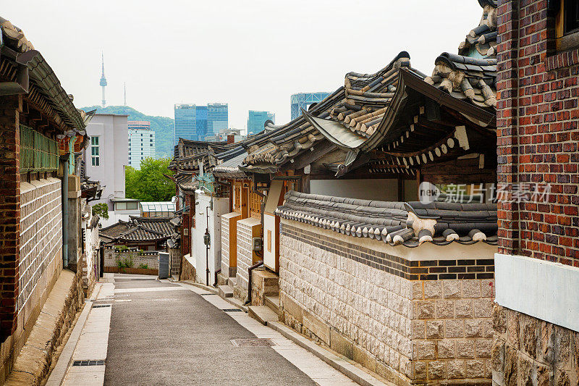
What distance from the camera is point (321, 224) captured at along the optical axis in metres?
12.2

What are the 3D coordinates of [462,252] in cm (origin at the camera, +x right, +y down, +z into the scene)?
(258, 88, 878)

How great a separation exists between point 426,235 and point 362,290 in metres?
2.66

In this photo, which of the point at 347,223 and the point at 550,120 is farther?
the point at 347,223

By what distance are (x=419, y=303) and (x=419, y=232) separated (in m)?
1.09

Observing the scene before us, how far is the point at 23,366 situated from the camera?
8.41 m

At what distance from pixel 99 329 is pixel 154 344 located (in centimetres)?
287

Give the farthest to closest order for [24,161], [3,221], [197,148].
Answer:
1. [197,148]
2. [24,161]
3. [3,221]

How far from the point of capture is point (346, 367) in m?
10.7

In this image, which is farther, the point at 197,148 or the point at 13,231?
the point at 197,148

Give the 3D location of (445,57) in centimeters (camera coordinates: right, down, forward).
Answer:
(198, -172, 750)

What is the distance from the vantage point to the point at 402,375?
905 centimetres

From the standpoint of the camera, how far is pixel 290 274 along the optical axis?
15539 millimetres

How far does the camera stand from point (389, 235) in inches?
347

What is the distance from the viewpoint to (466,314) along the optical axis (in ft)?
29.1

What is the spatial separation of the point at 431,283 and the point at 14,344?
6023 mm

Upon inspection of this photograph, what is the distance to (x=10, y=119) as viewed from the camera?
321 inches

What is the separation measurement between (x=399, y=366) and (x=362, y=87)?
8356 mm

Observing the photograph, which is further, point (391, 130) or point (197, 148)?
point (197, 148)

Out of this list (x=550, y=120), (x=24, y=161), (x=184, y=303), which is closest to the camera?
(x=550, y=120)

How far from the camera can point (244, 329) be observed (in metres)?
16.8

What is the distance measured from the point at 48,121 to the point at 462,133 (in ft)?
28.0

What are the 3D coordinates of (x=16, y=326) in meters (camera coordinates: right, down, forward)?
(-3.82, 1.86, 8.26)
